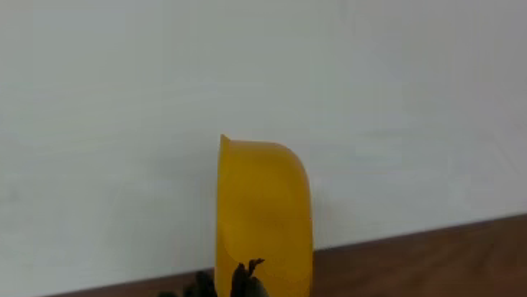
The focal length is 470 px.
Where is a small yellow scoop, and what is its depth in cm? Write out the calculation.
Location: (264, 186)
Opposite edges: (216, 226), (311, 228)
Apparent span = sqrt((311 - 216)^2 + (228 - 226)^2) = 95 px
Physical span ≈ 2.5 cm
Depth = focal length * physical span / apparent span = 470 * 2.5 / 95 = 12.4 cm
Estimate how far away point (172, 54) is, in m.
0.33
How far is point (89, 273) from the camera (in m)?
0.47
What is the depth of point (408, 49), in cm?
36.7
